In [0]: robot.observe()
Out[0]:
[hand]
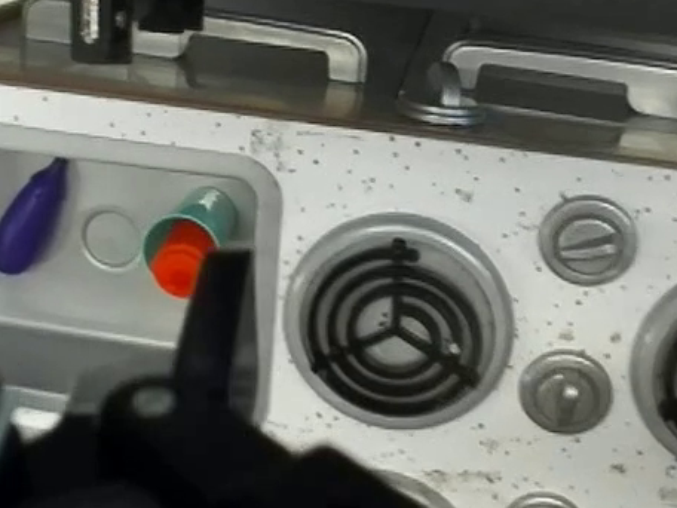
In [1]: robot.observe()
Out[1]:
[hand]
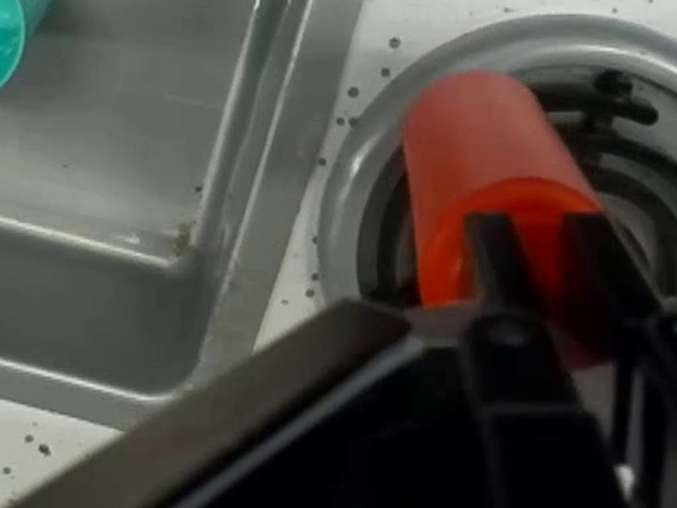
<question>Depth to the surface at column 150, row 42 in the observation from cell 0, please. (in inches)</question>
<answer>Somewhere near 28.7 in.</answer>
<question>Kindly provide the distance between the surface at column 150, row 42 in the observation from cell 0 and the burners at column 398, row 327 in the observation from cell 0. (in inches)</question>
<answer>That's roughly 10.5 in.</answer>
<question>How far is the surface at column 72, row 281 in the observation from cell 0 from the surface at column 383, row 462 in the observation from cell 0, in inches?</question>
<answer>Around 9.9 in, point to point.</answer>
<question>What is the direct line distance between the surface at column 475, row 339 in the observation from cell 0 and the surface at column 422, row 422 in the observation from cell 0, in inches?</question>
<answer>About 2.5 in, straight-line.</answer>
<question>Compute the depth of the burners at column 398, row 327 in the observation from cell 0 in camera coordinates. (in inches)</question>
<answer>It's about 24.6 in away.</answer>
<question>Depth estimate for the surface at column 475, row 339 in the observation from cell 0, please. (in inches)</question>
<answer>Somewhere near 24.4 in.</answer>
